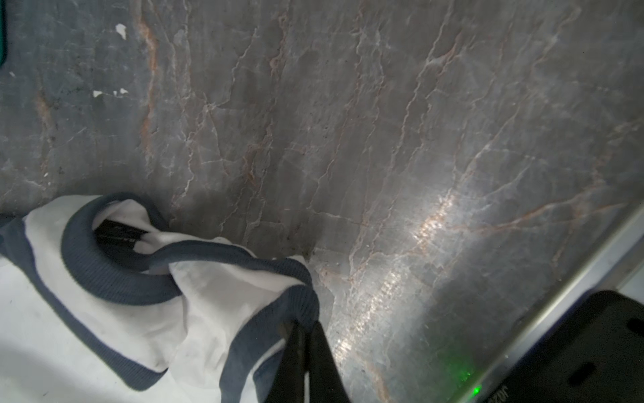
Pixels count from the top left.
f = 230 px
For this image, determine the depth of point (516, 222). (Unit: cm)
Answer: About 12.9 cm from the camera.
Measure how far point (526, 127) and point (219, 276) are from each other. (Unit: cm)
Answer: It's about 18.3 cm.
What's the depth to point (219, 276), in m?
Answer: Close to 0.121 m.
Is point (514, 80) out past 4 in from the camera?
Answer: yes
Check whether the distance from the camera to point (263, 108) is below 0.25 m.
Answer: yes
